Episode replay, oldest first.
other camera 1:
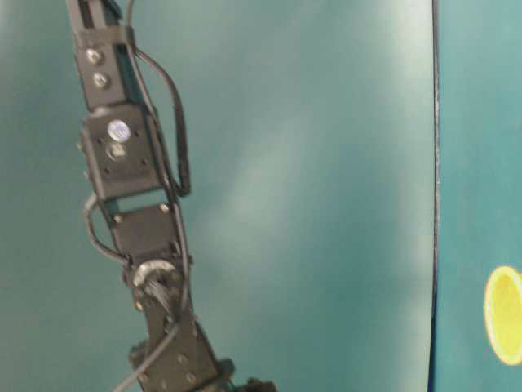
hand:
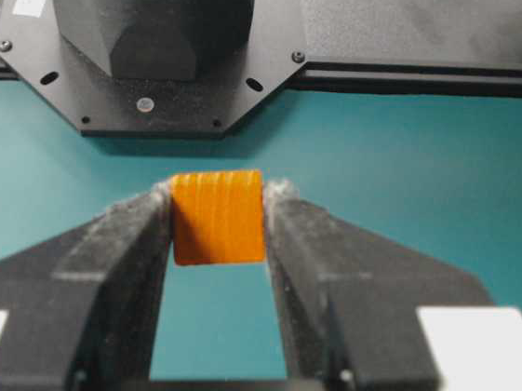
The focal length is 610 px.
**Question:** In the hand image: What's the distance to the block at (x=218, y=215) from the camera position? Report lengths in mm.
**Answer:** About 142 millimeters.

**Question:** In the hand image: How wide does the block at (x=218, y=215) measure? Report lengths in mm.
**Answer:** About 21 millimeters.

